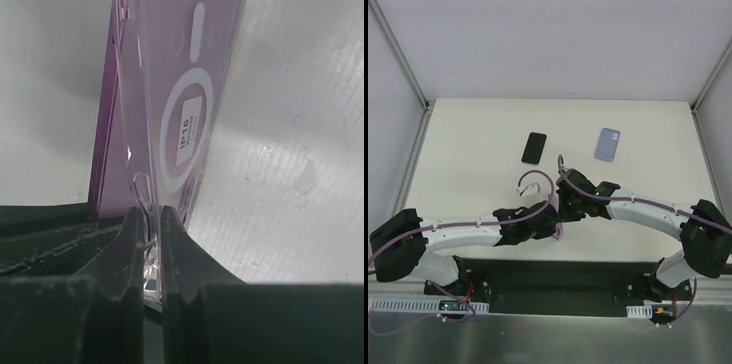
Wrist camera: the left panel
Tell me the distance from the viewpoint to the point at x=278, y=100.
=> 7.1 inches
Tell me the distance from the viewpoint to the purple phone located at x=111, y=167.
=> 5.9 inches
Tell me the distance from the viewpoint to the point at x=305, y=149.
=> 7.4 inches
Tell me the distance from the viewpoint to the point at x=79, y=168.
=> 9.1 inches
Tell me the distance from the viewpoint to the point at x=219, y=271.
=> 3.3 inches
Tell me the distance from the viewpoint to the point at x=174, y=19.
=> 5.7 inches
